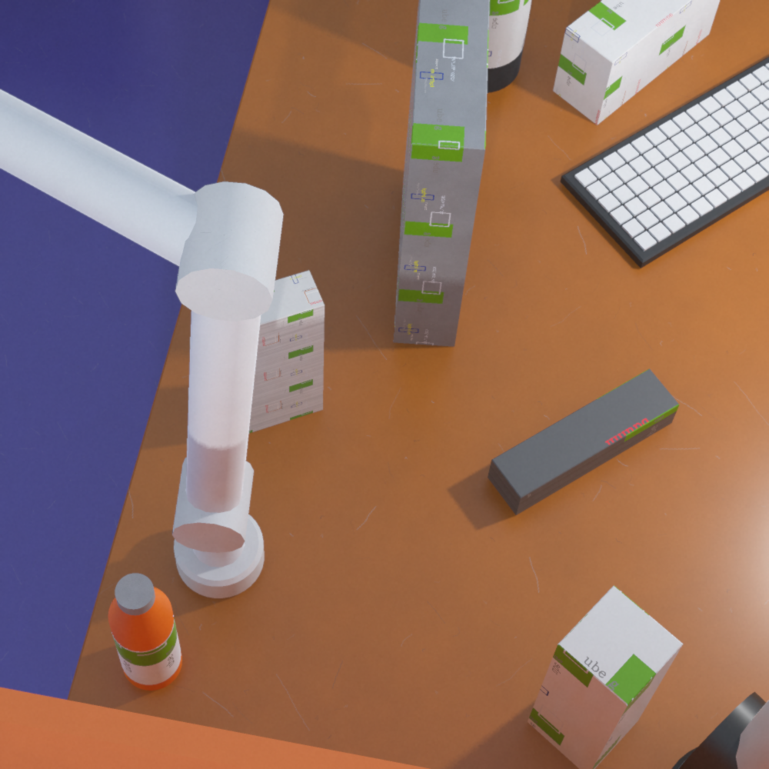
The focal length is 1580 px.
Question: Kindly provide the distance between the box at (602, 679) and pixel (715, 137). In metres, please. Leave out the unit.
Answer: 0.70

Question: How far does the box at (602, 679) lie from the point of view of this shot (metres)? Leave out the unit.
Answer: 1.18

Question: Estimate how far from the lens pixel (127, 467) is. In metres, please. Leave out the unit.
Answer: 2.35

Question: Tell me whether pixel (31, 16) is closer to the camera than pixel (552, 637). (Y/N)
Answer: N

